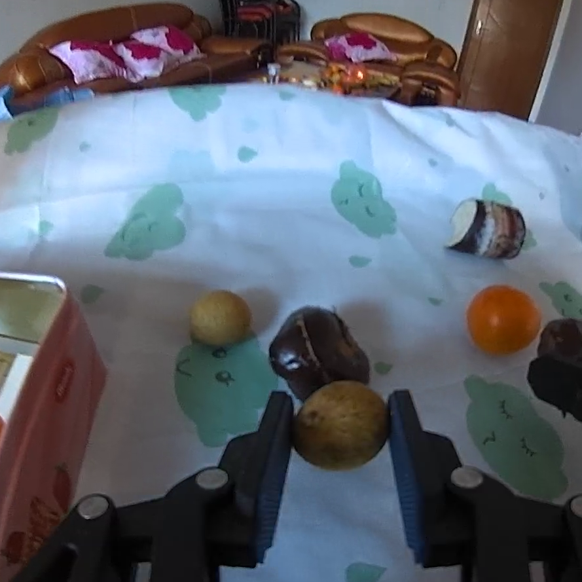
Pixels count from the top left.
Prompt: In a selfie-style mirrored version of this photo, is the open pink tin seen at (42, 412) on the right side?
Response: Yes

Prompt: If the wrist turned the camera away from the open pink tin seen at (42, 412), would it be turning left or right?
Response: Right

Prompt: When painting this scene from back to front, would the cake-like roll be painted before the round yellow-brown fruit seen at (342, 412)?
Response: Yes

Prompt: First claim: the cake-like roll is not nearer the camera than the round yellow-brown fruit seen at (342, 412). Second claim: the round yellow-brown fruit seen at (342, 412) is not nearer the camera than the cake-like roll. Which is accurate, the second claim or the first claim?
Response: The first claim

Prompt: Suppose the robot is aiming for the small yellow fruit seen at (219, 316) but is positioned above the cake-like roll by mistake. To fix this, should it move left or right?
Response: Left

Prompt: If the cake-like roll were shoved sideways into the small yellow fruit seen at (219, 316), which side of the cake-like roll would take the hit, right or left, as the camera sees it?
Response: Left

